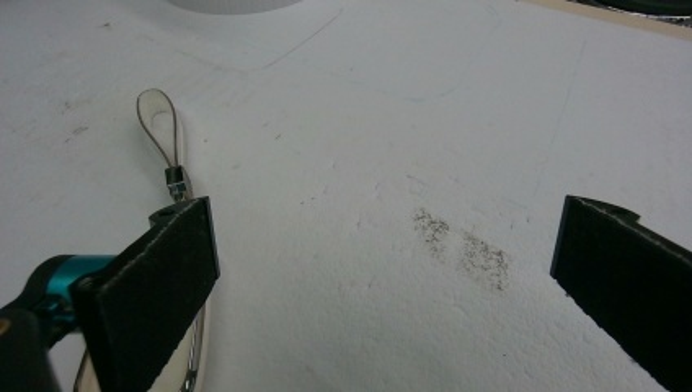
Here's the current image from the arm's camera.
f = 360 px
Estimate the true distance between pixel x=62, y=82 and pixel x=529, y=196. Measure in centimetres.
32.1 centimetres
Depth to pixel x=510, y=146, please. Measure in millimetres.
215 millimetres
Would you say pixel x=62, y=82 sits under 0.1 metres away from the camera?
No
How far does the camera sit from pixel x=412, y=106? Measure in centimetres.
23.8 centimetres
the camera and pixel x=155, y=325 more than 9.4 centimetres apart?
No
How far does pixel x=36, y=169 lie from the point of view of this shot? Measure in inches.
7.9 inches
